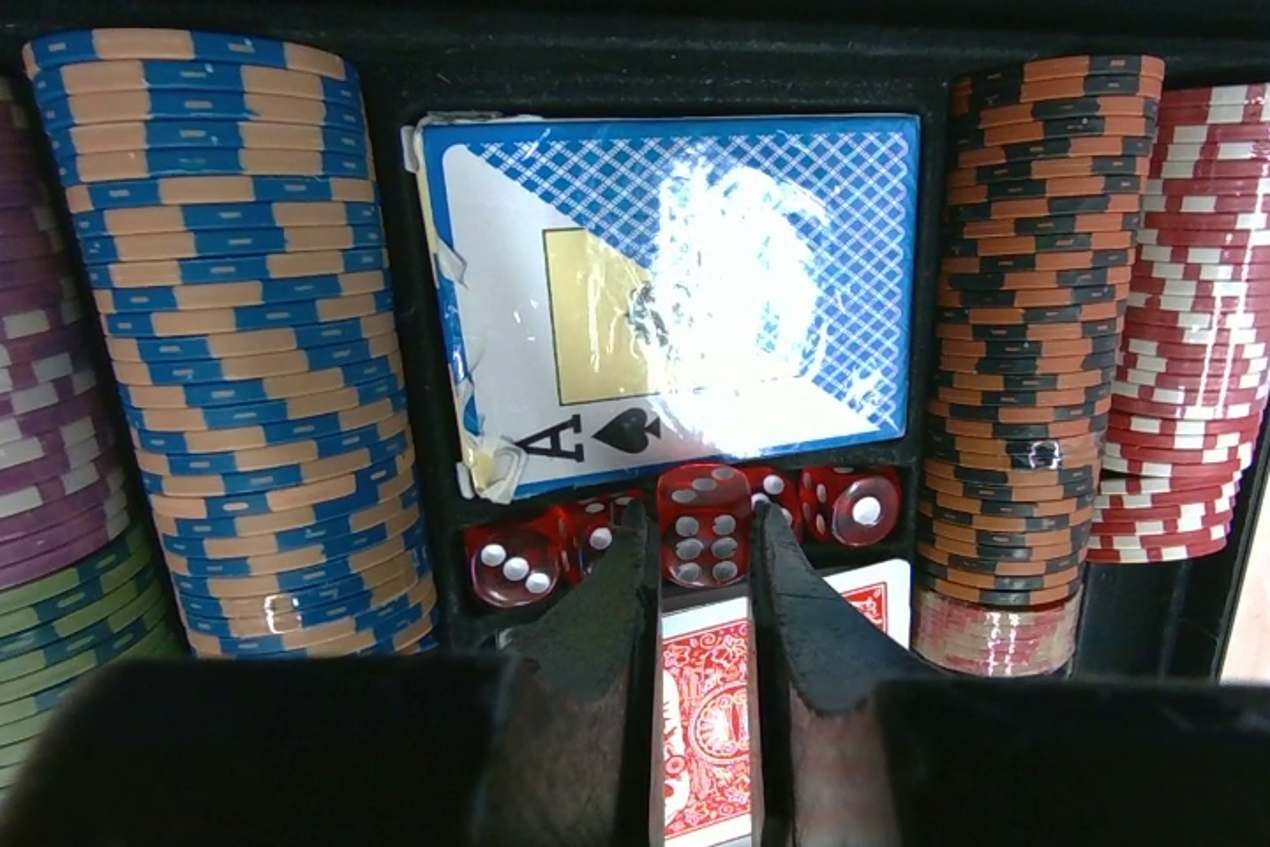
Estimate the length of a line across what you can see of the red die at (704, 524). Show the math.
True span ≈ 2.5 cm
Endpoints: (704, 464), (704, 586)
Span in pixels = 586 - 464 = 122 px
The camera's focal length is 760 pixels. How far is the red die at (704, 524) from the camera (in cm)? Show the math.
Distance from the camera = focal length × true span / span in pixels = 760 × 2.5 / 122 = 15.6 cm
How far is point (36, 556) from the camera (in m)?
0.11
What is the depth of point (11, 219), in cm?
10.0
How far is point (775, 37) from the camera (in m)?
0.12
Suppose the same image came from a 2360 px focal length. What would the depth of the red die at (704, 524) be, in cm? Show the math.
Distance from the camera = focal length × true span / span in pixels = 2360 × 2.5 / 122 = 48.4 cm
